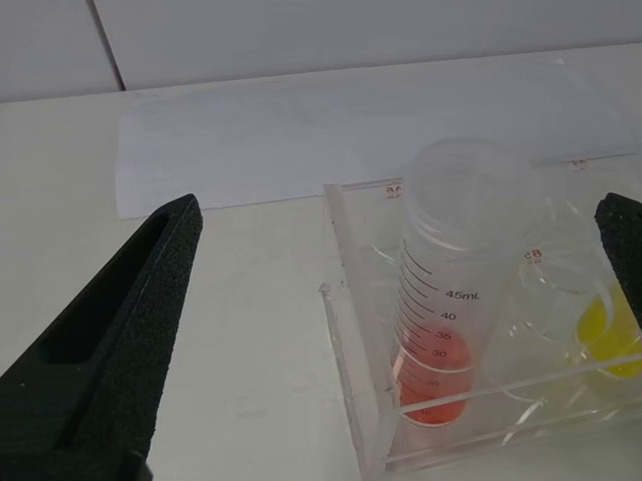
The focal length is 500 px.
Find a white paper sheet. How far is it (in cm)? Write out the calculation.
Pixel: (251, 142)
Endpoints: (116, 159), (599, 96)
Apparent span = √((599 - 116)² + (159 - 96)²) = 487 px
True span ≈ 31.1 cm
Depth = focal length × true span / apparent span = 500 × 31.1 / 487 = 31.9 cm
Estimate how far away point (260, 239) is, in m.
0.25
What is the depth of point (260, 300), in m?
0.23
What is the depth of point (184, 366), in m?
0.21
